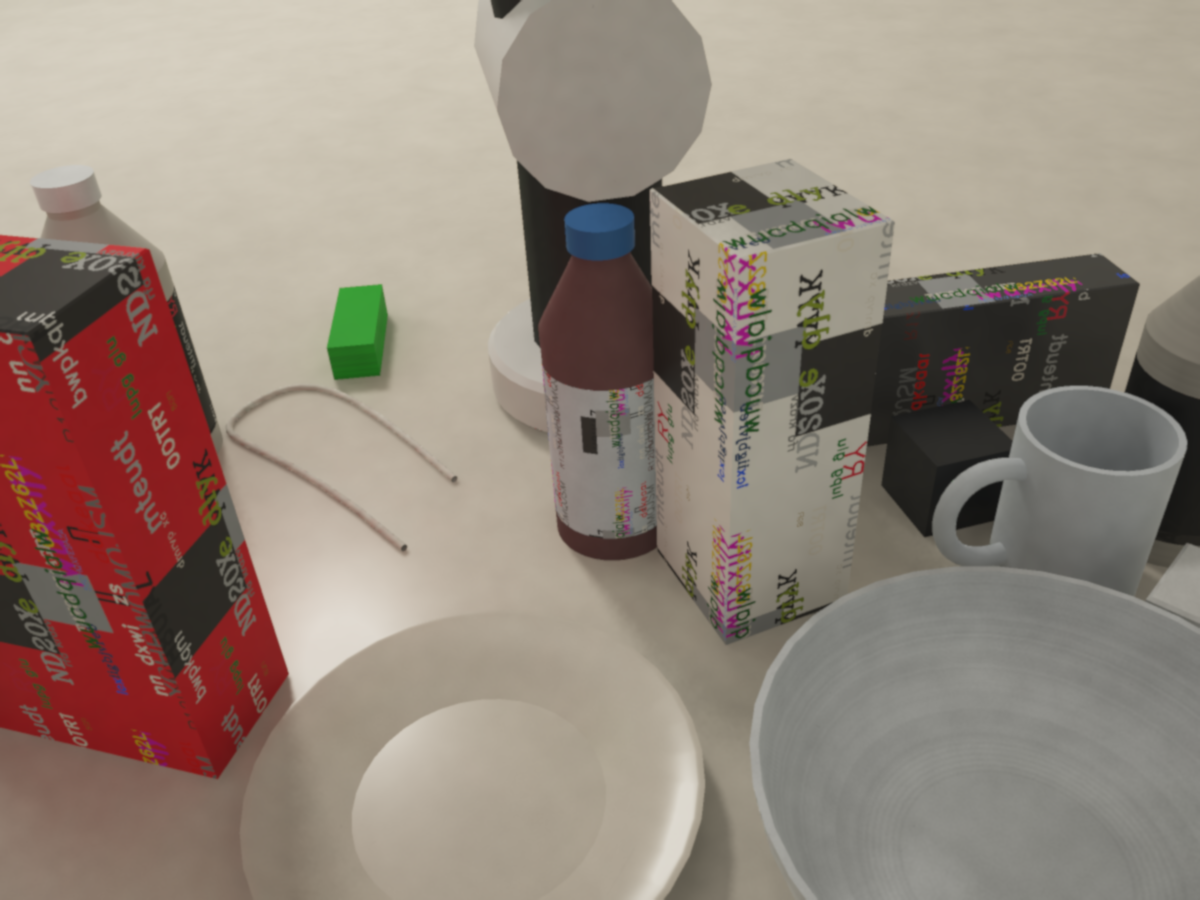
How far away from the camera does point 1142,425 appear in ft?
1.554

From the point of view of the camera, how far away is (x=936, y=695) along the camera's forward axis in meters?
0.431

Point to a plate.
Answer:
(478, 770)

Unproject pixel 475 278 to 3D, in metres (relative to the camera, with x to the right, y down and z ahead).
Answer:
(-0.094, -0.129, 0.791)

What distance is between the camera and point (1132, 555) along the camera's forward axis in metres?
0.458

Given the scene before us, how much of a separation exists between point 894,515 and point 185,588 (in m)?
0.347

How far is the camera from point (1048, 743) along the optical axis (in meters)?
0.420

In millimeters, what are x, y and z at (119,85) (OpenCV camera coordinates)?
(-567, -430, 1237)

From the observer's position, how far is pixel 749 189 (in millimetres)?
414

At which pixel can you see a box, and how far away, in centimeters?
(999, 336), 56.8 centimeters

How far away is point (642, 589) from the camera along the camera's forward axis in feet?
1.685

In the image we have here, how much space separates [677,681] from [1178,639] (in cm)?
20.0

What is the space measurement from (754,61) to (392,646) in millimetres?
940

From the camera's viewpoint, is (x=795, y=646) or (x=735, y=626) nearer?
(x=795, y=646)

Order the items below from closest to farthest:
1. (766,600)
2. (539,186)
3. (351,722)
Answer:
(351,722) < (766,600) < (539,186)

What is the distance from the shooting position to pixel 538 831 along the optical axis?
15.90 inches

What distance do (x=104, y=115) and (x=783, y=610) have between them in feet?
3.330

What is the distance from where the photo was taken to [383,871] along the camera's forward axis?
1.290ft

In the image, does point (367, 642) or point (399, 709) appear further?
point (367, 642)
